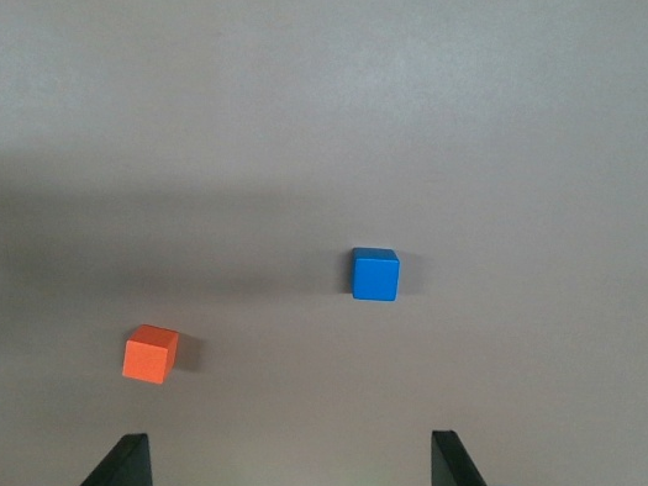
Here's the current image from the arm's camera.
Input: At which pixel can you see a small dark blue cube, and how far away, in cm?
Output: (377, 274), 53.4 cm
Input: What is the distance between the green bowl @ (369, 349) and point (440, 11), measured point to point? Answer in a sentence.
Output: I'd need a view that shows the green bowl, and this one doesn't.
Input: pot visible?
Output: no
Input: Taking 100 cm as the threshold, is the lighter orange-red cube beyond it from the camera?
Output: no
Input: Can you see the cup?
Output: no
